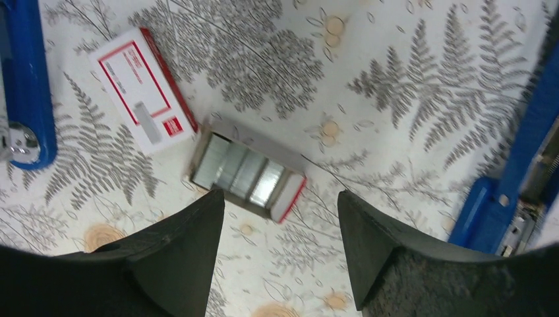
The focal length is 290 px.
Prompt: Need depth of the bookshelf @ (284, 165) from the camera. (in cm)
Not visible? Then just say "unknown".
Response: unknown

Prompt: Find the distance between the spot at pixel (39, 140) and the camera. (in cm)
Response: 19

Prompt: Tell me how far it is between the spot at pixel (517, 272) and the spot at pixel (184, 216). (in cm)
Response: 9

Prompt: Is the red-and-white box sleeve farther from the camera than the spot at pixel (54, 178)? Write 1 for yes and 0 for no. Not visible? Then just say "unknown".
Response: 0

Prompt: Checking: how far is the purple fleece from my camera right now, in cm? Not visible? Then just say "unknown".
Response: unknown

